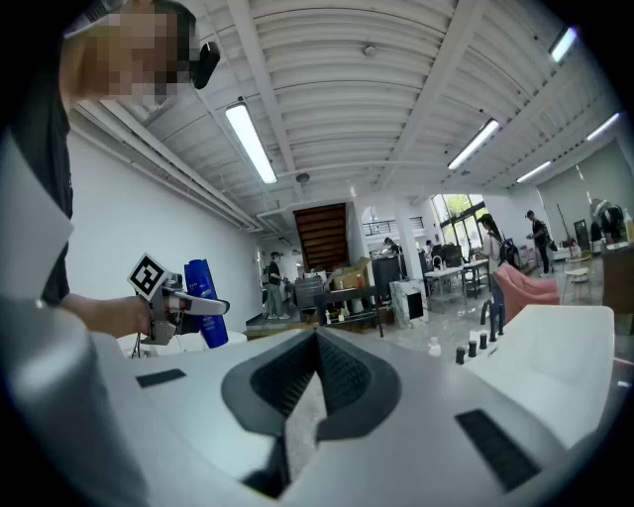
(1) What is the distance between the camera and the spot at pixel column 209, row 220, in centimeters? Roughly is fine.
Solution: approx. 229 centimeters
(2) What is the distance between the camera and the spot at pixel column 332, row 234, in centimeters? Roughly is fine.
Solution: approx. 406 centimeters
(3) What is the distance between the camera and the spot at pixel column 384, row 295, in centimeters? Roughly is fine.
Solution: approx. 287 centimeters
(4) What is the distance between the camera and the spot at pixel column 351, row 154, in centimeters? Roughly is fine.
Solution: approx. 210 centimeters
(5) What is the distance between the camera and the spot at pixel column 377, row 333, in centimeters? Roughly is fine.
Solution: approx. 233 centimeters
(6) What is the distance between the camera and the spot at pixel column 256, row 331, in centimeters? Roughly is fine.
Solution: approx. 274 centimeters
